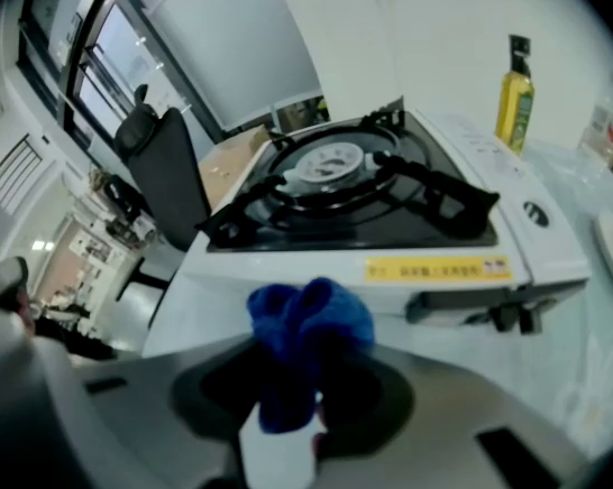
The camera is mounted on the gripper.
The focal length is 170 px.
Judging by eye, the portable stove at (x=359, y=211) is 11.0 centimeters from the camera.
Measured from the camera, the bunched blue cloth at (x=307, y=321) is 7.8 centimeters away.
Of the spot at (x=165, y=319) and the spot at (x=374, y=266), the one with the larger depth is the spot at (x=165, y=319).
